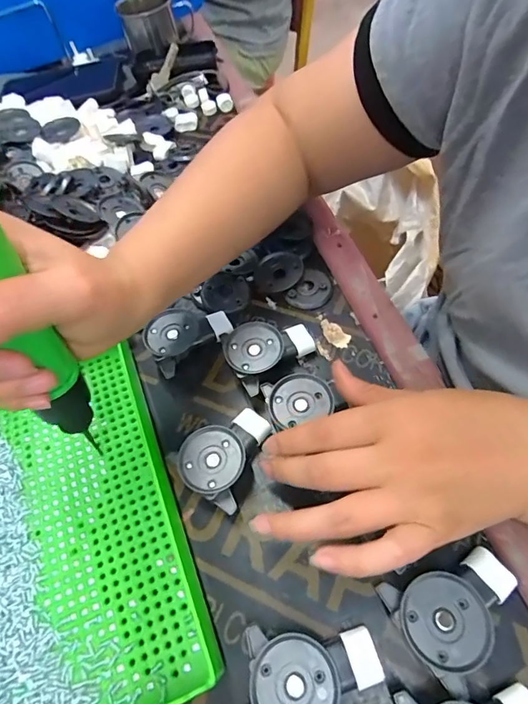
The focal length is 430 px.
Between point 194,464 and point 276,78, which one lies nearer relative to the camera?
point 194,464

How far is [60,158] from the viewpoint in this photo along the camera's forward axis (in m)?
0.451

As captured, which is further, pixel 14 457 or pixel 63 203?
pixel 63 203

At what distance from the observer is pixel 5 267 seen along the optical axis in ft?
0.587

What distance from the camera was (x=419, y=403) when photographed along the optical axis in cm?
21.9

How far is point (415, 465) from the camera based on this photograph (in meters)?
0.202

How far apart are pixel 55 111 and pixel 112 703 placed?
592 mm

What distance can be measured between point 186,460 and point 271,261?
0.626ft

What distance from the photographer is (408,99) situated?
25.9 cm

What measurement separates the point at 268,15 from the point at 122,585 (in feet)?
3.910

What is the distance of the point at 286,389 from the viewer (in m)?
0.293

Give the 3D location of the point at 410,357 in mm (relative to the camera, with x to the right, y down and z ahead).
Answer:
(106, 4, 311)

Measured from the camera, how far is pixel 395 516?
0.205 meters

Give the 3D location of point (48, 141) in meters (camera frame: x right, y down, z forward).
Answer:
(-0.229, -0.224, 0.456)

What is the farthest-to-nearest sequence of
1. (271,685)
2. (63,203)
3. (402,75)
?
(63,203), (402,75), (271,685)

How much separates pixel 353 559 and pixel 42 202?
1.265 ft

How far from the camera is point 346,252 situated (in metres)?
0.372

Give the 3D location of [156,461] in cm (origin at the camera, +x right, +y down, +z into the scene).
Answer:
(-7.5, 7.6, 29.7)

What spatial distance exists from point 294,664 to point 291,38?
4.382ft

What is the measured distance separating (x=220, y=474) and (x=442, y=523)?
5.12 inches

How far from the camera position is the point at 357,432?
8.74 inches

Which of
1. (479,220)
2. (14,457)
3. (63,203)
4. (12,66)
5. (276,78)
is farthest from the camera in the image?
(276,78)

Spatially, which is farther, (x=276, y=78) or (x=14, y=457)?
(x=276, y=78)
